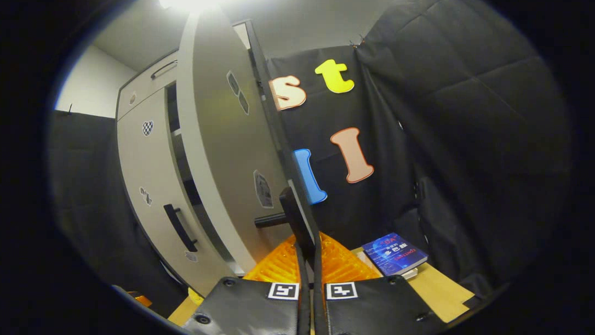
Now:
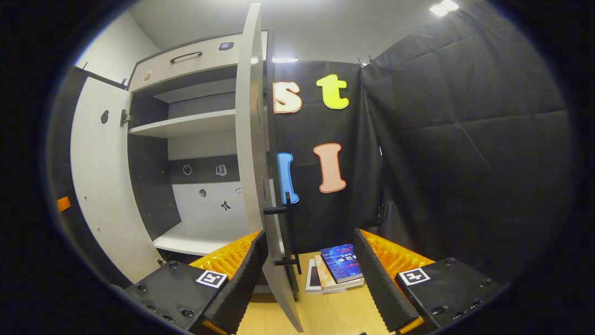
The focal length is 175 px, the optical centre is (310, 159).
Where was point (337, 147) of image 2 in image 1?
[354, 131]
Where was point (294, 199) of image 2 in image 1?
[321, 197]
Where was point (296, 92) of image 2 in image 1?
[297, 84]
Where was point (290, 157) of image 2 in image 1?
[307, 152]
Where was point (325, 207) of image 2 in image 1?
[357, 198]
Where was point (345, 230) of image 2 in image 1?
[383, 218]
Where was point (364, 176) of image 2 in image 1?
[391, 156]
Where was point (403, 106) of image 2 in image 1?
[411, 74]
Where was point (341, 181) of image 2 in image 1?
[368, 166]
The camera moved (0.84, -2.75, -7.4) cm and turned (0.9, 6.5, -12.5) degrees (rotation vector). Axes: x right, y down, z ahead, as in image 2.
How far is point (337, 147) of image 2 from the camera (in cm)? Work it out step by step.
Same point in image 1: (354, 131)
Lens distortion: small
With the camera's turn undone = (354, 131) rotated by (-0.9, -6.5, 12.5) degrees = (338, 142)
Parallax in y = 142 - 147 = -5 px, too small to triangulate
Depth ≈ 103.2 cm
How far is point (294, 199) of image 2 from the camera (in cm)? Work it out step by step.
Same point in image 1: (321, 197)
Lens distortion: too large to triangulate
Depth ≈ 91.6 cm
